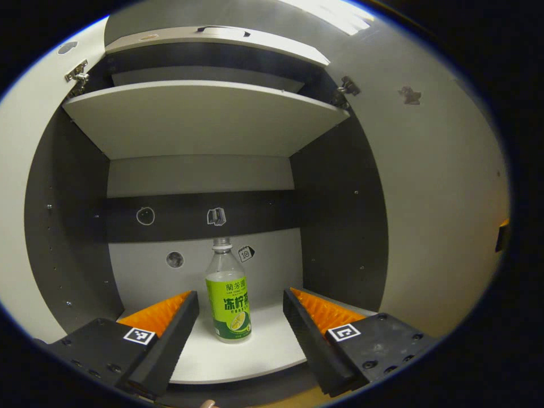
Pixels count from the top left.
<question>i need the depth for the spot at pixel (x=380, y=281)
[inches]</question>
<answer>9.9in.</answer>
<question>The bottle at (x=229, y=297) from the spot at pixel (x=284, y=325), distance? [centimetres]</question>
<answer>16.6cm.</answer>
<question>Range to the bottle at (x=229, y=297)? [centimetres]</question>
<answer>21.6cm.</answer>
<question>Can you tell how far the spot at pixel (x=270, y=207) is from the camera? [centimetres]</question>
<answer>45.5cm.</answer>
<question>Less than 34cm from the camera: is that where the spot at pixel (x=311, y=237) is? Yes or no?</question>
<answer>No.</answer>
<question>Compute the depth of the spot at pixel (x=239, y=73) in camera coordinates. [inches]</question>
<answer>12.3in.</answer>
